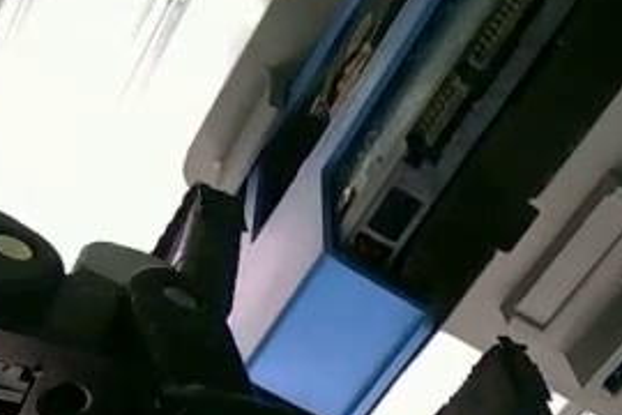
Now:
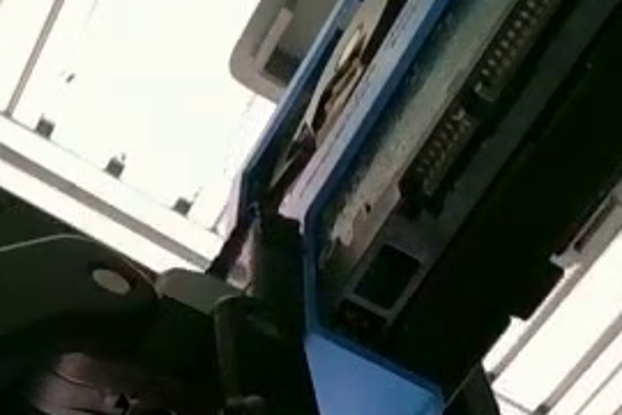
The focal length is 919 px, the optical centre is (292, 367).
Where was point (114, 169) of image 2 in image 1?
hidden
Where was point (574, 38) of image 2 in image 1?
moved
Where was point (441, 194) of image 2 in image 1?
moved
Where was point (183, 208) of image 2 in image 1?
hidden
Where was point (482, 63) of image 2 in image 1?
moved
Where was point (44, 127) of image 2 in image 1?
out of view
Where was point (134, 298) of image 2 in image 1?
on the gripper
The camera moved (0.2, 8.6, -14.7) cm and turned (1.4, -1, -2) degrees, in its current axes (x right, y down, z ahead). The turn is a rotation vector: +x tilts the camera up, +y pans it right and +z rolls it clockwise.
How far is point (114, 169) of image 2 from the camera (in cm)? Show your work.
Match in image 1: hidden, so can't triangulate
Estimated depth ≈ 47.8 cm
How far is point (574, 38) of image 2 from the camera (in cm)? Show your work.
Match in image 1: it moved, so can't triangulate
Estimated depth ≈ 11.0 cm
